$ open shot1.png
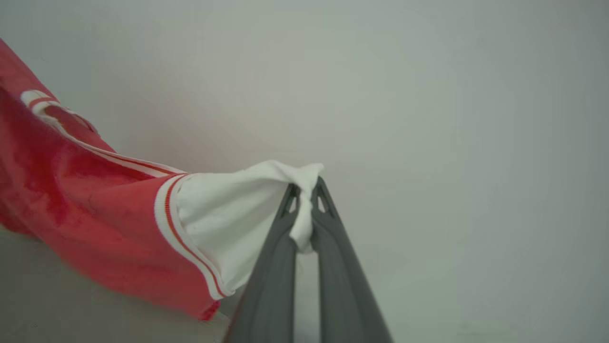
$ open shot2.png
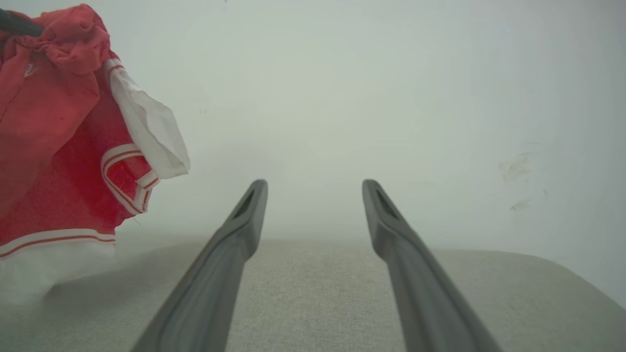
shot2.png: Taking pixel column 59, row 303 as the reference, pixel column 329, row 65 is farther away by 8.7 in.
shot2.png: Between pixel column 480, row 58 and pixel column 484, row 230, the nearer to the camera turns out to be pixel column 480, row 58.
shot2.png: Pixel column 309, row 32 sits 20.2 in from the camera.
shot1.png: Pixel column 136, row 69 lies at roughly 11.5 in from the camera.
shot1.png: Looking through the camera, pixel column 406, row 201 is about 11.7 in away.
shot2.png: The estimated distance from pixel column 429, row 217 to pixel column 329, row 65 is 16.9 in.
